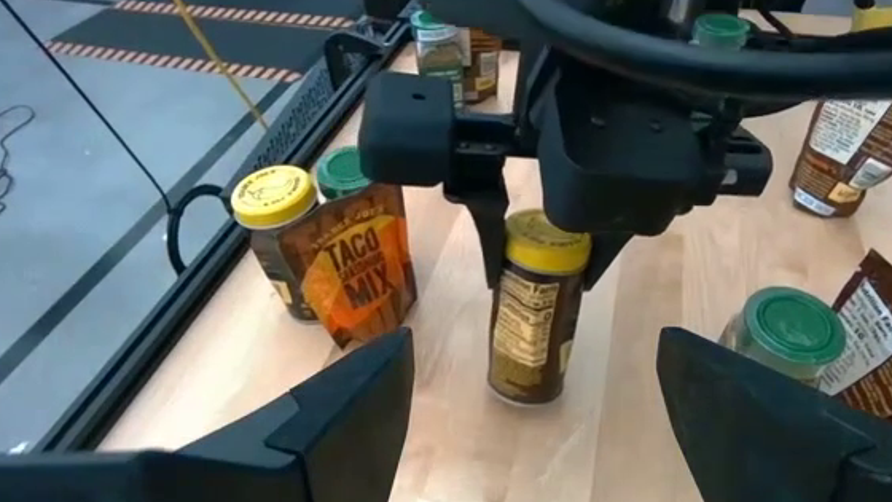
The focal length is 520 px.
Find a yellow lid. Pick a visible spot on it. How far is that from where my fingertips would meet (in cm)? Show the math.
Where the fingertips would meet: pixel (534, 358), depth ≈ 11.0 cm
Yellow lid: pixel (548, 249), depth ≈ 24.7 cm
Forward = object depth - fingertip depth = 24.7 - 11.0 = 13.7 cm
Right of the fingertips ≈ 1.9 cm
Down from the fingertips ≈ -2.8 cm
Straight-line distance = √(forward² + right² + down²) = √(13.7² + 1.9² + (-2.8)²) = 14.1 cm
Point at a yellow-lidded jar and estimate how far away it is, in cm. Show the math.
Pixel: (537, 294)
Opposite edges: (494, 300), (577, 315)
Size in the image = √((577 - 494)² + (315 - 300)²) = 84 px
True size ≈ 4.6 cm
Depth = focal length · true size / size in the image = 520 · 4.6 / 84 = 28.5 cm
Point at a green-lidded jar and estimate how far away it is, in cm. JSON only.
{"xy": [786, 332], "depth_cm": 23.4}
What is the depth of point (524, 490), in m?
0.294
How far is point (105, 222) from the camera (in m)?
1.672
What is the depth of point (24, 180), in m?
1.830
